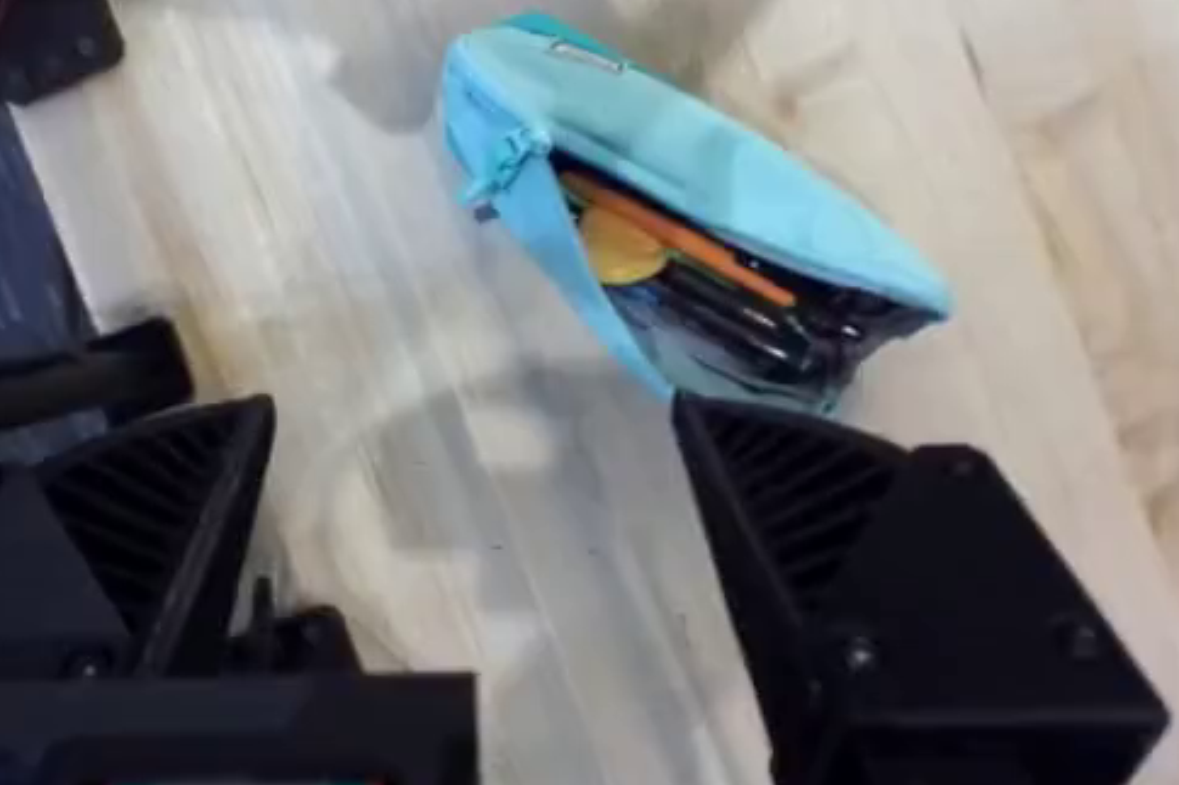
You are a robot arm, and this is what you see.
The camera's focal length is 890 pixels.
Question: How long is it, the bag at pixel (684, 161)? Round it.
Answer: ~9 in

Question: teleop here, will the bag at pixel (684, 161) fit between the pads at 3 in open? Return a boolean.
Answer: false

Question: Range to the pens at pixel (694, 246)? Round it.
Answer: ~15 in

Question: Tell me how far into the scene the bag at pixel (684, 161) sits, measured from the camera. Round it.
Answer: ~14 in

